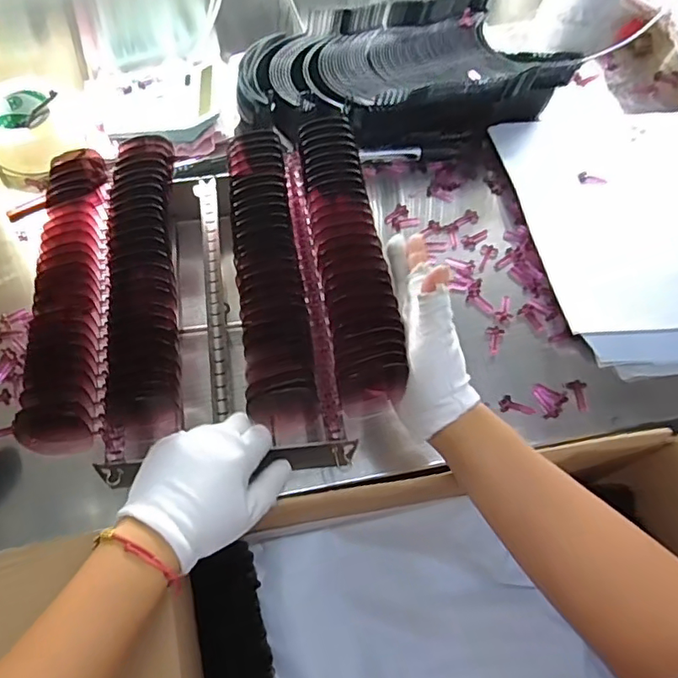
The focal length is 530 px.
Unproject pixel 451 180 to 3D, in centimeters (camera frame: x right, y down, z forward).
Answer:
(11.9, -18.0, 67.4)

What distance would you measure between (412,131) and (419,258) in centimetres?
30.4

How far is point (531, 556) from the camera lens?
370mm

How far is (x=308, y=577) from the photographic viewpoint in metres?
0.47

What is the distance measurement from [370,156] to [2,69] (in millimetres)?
524

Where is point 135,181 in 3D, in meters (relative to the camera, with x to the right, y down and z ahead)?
(-0.187, -0.139, 0.457)

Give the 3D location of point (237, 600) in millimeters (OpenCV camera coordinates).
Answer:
(-89, 224, 419)

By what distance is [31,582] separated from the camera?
33.9cm

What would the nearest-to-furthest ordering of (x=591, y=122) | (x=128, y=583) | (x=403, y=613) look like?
(x=128, y=583), (x=403, y=613), (x=591, y=122)

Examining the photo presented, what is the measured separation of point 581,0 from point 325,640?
807 mm

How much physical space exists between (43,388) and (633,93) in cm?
80.8

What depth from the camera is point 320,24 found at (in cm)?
69.2

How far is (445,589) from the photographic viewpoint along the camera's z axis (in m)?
0.49

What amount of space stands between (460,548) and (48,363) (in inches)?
15.92

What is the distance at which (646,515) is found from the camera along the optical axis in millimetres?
500

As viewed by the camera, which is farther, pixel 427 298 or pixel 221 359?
pixel 221 359

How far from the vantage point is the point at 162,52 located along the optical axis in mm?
723

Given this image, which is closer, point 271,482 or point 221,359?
point 271,482

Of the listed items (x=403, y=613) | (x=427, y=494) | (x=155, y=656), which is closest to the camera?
(x=155, y=656)

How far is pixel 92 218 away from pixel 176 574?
1.072 feet

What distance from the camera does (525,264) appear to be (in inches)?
23.80

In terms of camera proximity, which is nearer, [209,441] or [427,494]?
[209,441]

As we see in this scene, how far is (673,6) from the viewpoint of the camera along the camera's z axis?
80.4 centimetres
